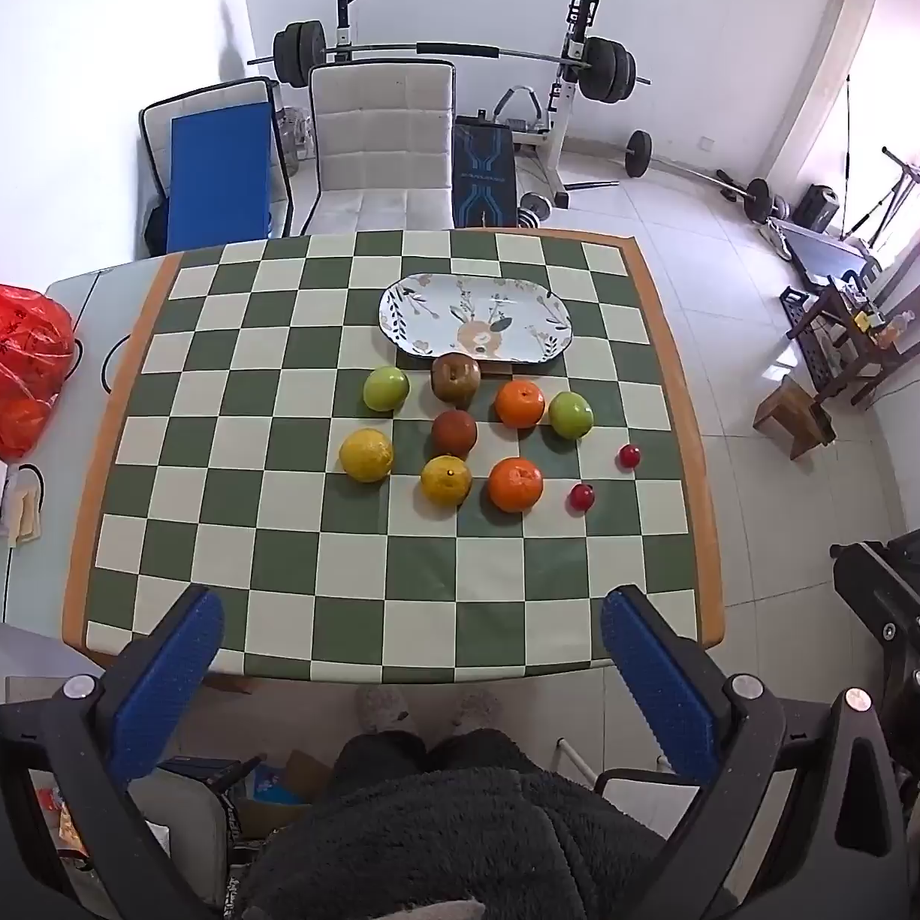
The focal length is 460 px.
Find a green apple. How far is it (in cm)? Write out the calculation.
Location: (385, 387)
Opposite edges: (374, 411), (396, 368)
Apparent size = sqrt((396 - 374)**2 + (411 - 368)**2) = 48 px
Real size ~ 6.0 cm
Depth = focal length * real size / apparent size = 460 * 6.0 / 48 = 57.5 cm
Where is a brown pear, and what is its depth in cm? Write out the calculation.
Location: (456, 378)
Opposite edges: (448, 404), (461, 354)
Apparent size = sqrt((461 - 448)**2 + (404 - 354)**2) = 52 px
Real size ~ 6.5 cm
Depth = focal length * real size / apparent size = 460 * 6.5 / 52 = 57.5 cm
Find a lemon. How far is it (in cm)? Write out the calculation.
Location: (364, 456)
Opposite edges: (366, 427), (366, 484)
Apparent size = 484 - 427 = 57 px
Real size ~ 6.6 cm
Depth = focal length * real size / apparent size = 460 * 6.6 / 57 = 53.3 cm
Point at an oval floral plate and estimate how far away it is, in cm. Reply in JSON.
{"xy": [545, 316], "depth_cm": 65.1}
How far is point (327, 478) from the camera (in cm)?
56.5
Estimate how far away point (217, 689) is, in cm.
106.3
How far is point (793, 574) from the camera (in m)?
1.183
